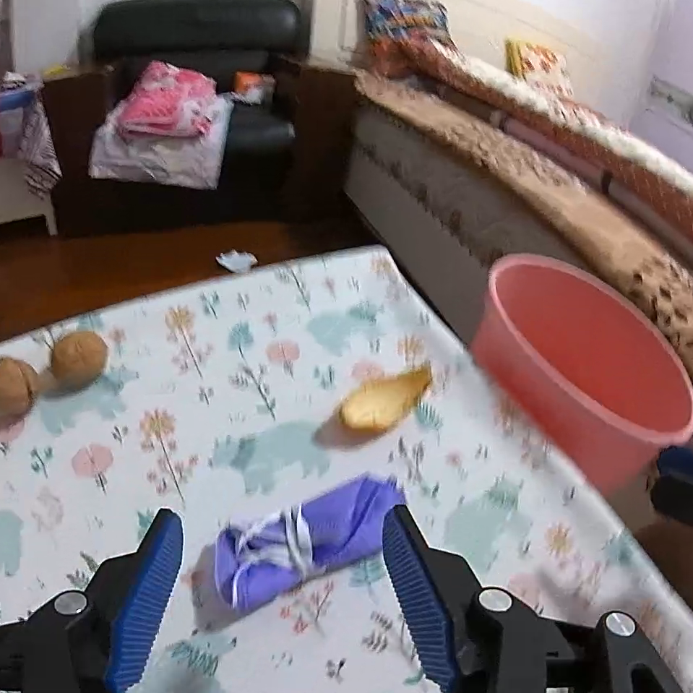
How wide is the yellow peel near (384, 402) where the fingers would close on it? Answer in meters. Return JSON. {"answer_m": 0.031}
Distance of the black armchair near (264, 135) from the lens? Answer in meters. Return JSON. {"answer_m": 1.129}
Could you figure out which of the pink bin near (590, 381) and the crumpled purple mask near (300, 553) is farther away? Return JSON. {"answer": "pink bin"}
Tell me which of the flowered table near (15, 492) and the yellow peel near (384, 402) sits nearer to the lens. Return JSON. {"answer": "flowered table"}
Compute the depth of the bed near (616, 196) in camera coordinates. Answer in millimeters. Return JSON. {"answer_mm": 652}
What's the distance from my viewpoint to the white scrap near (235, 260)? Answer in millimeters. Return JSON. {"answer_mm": 1217}
